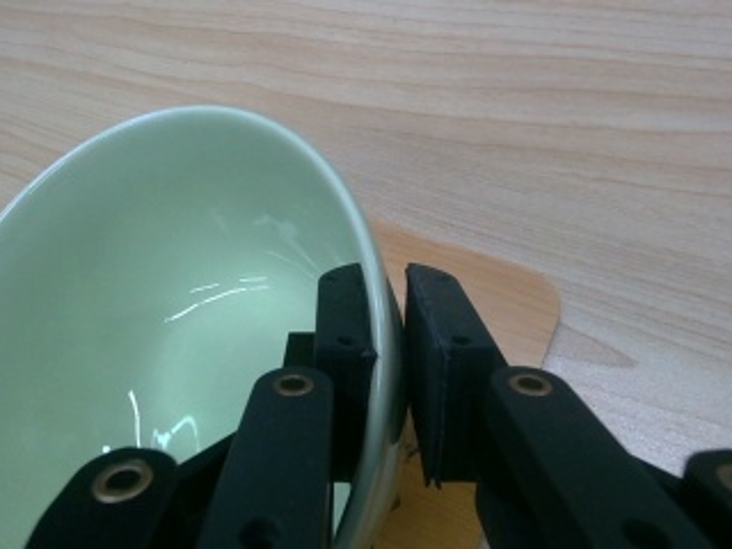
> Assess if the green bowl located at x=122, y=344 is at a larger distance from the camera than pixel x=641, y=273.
yes
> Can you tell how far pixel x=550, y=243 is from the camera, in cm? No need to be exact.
16 cm
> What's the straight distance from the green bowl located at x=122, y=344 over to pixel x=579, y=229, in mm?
159 mm
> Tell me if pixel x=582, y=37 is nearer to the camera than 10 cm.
no
